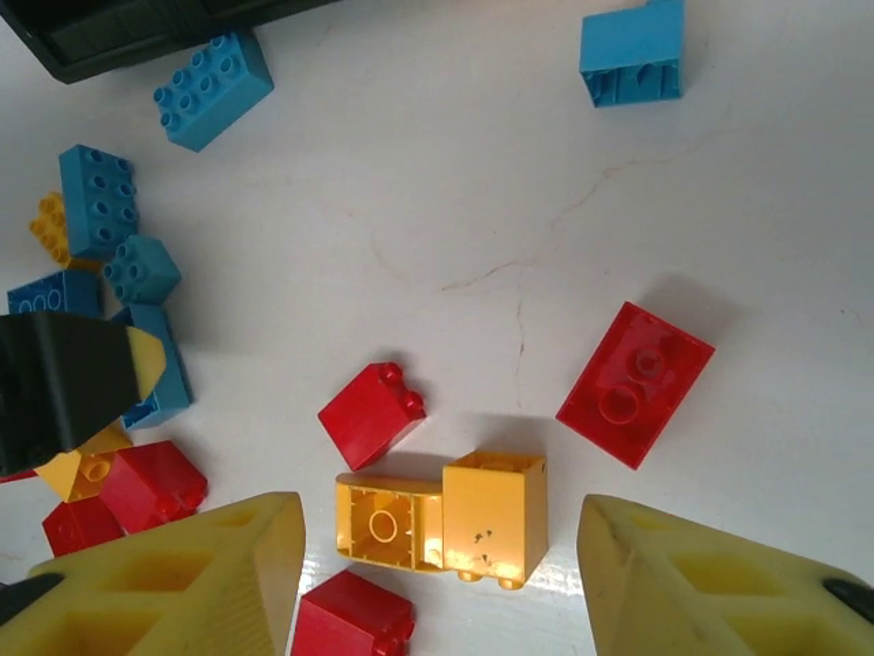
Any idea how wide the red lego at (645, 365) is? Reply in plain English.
The width across the red lego at (645, 365) works out to 3.1cm.
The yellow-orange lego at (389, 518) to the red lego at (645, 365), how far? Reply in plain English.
The segment joining the yellow-orange lego at (389, 518) and the red lego at (645, 365) has a length of 11.9cm.
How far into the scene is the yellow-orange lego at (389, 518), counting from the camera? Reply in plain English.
The picture puts the yellow-orange lego at (389, 518) at a depth of 22.2cm.
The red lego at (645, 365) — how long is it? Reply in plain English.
Measured end to end, the red lego at (645, 365) is approximately 4.7cm.
